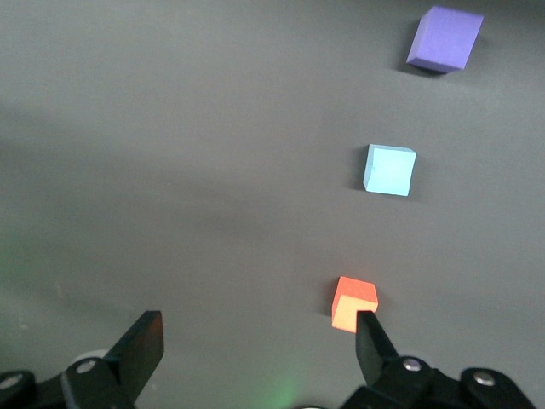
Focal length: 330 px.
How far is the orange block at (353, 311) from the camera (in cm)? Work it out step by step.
Real size: about 8.7 cm
Edge pixels: (348, 331), (361, 280)
Apparent size = sqrt((361 - 348)^2 + (331 - 280)^2) = 53 px
Distance = focal length * real size / apparent size = 330 * 8.7 / 53 = 54.2 cm
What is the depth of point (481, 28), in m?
0.45
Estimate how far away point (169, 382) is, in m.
0.71
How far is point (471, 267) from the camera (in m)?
0.54
